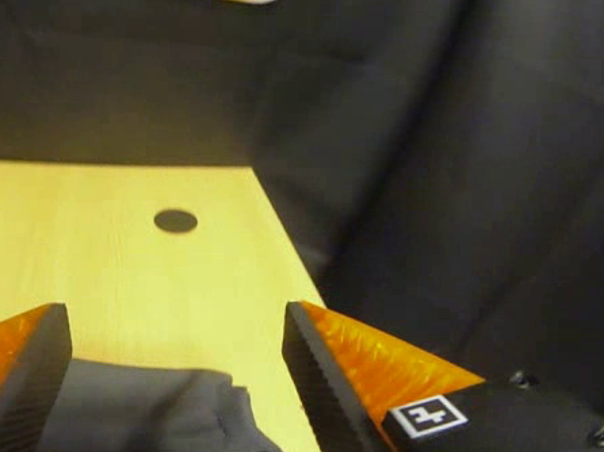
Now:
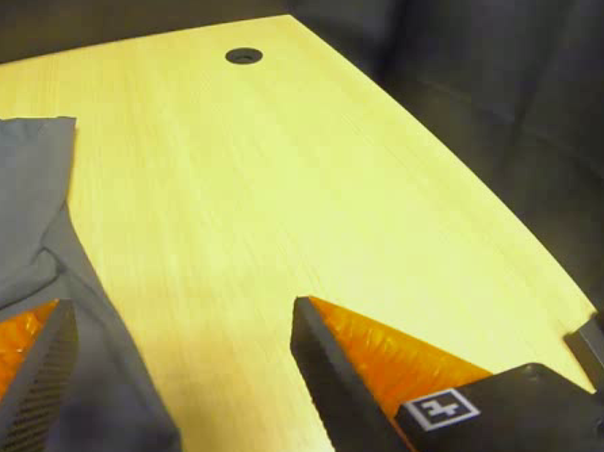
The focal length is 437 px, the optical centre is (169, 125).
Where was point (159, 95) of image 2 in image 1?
[49, 253]
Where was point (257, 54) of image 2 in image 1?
[192, 222]
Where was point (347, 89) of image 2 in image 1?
[272, 292]
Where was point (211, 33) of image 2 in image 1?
[153, 179]
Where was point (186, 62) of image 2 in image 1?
[108, 217]
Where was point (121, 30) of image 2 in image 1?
[49, 154]
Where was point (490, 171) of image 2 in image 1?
hidden
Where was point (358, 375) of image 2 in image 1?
on the gripper
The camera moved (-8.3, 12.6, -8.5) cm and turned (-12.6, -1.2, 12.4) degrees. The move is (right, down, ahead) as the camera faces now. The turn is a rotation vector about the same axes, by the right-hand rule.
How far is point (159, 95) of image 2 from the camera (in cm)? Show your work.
Match in image 1: (49, 253)
Lens distortion: too large to triangulate
Estimated depth ≈ 56.5 cm
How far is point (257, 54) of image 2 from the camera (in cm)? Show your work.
Match in image 1: (192, 222)
Lens distortion: too large to triangulate
Estimated depth ≈ 63.8 cm
